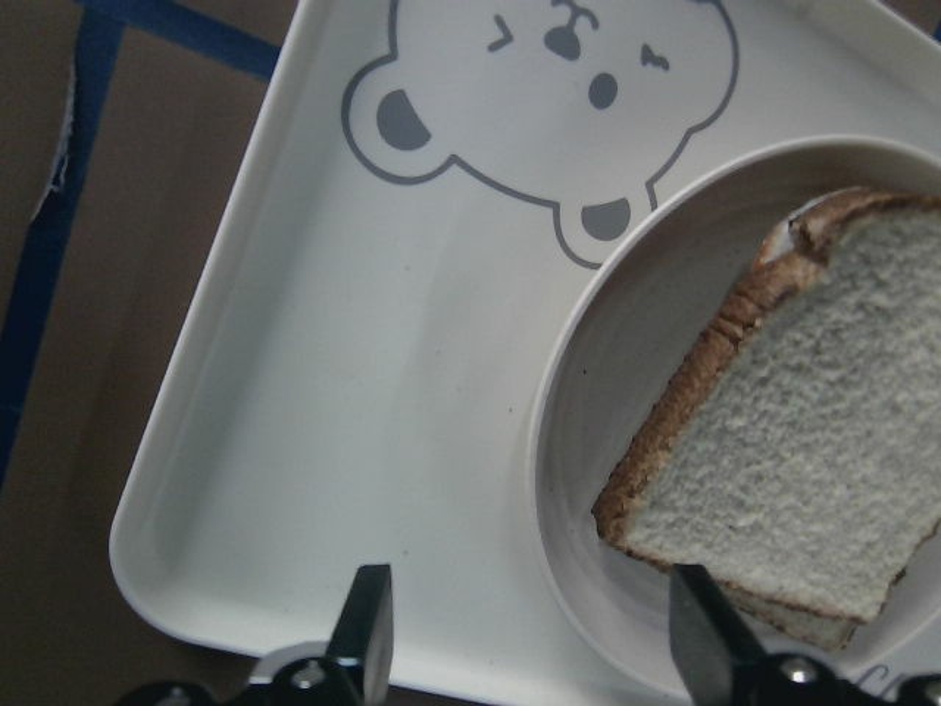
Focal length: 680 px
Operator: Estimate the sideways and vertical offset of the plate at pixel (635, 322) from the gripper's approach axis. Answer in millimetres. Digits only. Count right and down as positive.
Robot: 39, -62
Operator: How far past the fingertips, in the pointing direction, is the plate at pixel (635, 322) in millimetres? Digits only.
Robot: 64
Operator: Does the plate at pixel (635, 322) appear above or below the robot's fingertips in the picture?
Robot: above
